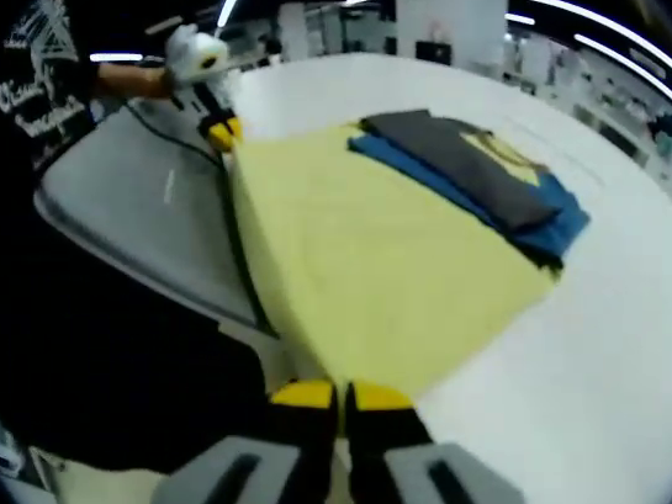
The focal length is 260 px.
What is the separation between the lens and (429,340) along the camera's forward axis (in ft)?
0.41

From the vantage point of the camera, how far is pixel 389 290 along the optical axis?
0.480ft

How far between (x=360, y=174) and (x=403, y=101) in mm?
342

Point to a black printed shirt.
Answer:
(37,75)

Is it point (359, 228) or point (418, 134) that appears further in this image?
point (418, 134)

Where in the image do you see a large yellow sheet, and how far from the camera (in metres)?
(376,260), 0.163 metres

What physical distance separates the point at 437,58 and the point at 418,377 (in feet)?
9.65

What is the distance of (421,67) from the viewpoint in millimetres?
920

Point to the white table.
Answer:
(623, 346)

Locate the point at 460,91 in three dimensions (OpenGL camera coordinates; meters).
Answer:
(0.350, 0.458, -0.571)

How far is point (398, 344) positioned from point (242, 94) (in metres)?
0.86

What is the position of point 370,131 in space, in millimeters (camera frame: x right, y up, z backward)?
(49, 173, -340)

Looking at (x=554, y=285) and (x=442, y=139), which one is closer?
(x=554, y=285)

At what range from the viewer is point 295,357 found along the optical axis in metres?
0.12

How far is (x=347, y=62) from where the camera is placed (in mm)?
1065

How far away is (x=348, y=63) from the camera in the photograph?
101.9 cm

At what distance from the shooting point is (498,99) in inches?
22.02

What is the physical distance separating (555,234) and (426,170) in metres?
0.15

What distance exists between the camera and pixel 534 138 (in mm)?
355

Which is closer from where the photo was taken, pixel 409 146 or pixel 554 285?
pixel 554 285
